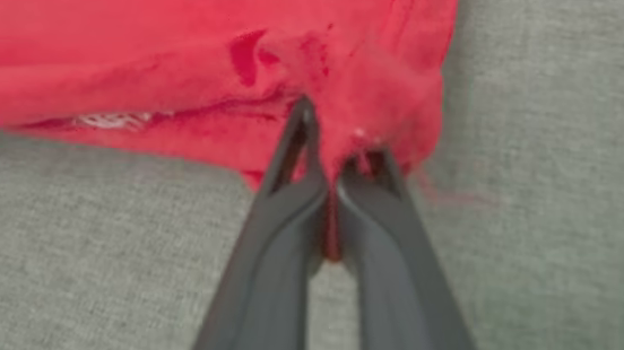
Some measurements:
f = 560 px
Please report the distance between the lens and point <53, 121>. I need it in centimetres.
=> 17.5 centimetres
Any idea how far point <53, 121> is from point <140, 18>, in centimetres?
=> 4.3 centimetres
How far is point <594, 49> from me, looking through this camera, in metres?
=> 0.145 metres
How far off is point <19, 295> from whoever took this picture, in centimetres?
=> 16.2 centimetres
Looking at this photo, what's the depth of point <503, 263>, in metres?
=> 0.134 metres
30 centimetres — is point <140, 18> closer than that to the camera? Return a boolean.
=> true
